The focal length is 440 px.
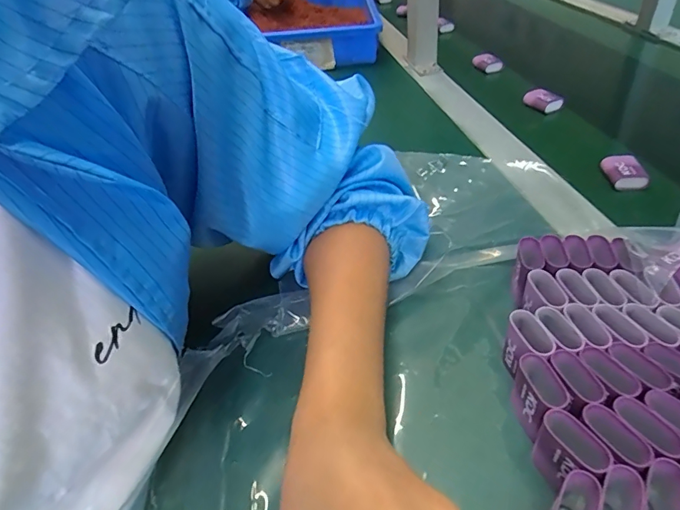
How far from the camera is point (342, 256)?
0.989ft

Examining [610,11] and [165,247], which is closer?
[165,247]

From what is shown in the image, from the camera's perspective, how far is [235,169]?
26.8 cm

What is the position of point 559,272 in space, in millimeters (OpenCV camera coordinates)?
(147, 12, 282)

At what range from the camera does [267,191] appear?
0.272 m

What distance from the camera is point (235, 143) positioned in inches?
10.16

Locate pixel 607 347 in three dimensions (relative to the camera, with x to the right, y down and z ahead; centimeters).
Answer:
(15.1, 5.2, 23.4)

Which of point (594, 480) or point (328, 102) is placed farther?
point (328, 102)

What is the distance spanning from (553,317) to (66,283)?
9.92 inches

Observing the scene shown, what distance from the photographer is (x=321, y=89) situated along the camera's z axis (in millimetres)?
300

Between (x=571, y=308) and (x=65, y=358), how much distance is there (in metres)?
0.264

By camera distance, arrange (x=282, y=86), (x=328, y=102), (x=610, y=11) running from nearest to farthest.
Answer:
(x=282, y=86) → (x=328, y=102) → (x=610, y=11)

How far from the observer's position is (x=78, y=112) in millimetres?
181

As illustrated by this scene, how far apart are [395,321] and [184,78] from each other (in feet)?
0.683

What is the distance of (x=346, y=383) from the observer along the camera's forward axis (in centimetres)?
23.3

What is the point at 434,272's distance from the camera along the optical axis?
355 millimetres

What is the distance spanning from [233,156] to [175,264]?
7.5 cm

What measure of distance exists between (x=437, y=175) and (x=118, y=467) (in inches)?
13.45

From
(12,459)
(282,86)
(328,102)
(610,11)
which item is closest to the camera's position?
(12,459)

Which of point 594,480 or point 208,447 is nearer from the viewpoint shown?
point 594,480

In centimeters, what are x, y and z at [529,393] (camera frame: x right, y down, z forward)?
(10.4, 7.6, 23.2)

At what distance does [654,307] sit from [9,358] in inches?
12.62

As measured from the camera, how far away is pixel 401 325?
32.3cm
